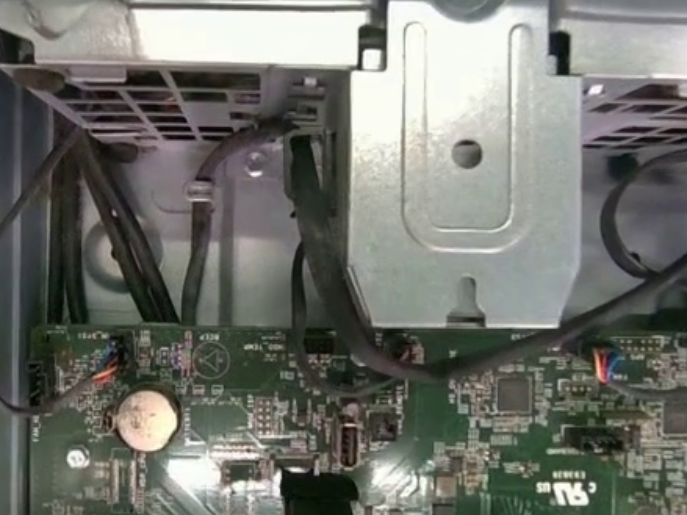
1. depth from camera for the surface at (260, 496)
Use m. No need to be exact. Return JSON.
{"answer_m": 0.21}
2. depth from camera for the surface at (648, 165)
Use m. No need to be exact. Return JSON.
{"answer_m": 0.22}
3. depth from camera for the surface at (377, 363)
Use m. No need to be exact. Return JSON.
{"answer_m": 0.16}
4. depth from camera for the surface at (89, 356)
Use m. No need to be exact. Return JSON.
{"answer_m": 0.20}
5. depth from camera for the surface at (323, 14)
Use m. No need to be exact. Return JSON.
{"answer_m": 0.13}
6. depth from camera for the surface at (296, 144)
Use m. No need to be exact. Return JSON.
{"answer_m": 0.15}
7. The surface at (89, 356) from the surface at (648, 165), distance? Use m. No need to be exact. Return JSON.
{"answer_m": 0.20}
